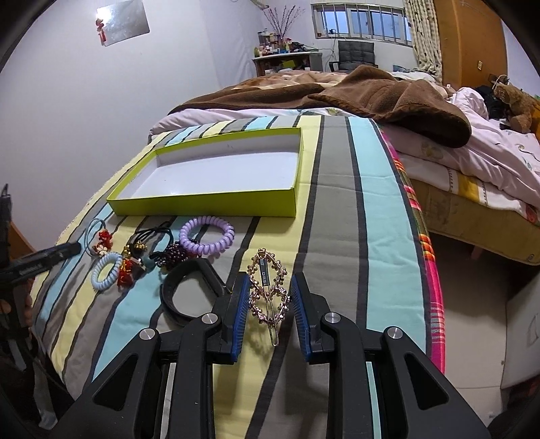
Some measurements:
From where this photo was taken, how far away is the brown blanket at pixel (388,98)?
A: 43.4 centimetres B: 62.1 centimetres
A: 43.4 centimetres
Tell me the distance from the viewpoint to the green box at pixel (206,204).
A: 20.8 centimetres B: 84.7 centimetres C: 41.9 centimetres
A: 20.8 centimetres
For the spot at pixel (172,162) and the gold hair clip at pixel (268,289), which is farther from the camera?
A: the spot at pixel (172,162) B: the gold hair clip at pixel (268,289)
A: the spot at pixel (172,162)
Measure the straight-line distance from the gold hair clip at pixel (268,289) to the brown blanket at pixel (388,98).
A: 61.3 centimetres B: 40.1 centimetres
A: 61.3 centimetres
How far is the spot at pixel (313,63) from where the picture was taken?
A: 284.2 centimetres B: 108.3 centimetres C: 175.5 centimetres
C: 175.5 centimetres
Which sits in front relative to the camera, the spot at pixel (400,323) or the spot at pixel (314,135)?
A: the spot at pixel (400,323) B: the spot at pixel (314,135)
A: the spot at pixel (400,323)
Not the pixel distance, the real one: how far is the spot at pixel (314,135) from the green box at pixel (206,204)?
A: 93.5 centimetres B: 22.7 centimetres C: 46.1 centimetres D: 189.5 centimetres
B: 22.7 centimetres
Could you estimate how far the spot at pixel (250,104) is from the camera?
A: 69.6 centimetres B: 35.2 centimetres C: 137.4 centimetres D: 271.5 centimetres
A: 69.6 centimetres
